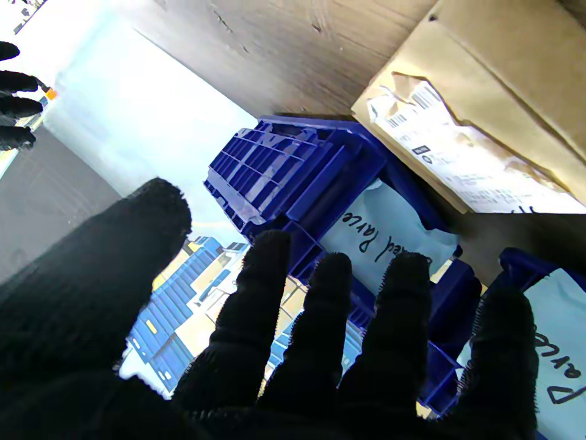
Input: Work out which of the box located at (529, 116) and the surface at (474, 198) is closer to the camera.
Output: box located at (529, 116)
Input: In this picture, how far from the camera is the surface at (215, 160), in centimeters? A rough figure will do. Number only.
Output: 50
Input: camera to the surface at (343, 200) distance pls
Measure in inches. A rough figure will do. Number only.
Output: 11
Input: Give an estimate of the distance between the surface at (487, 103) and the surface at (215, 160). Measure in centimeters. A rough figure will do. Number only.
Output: 42
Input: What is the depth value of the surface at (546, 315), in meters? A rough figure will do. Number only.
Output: 0.22
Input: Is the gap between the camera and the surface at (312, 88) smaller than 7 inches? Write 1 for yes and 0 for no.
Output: 0
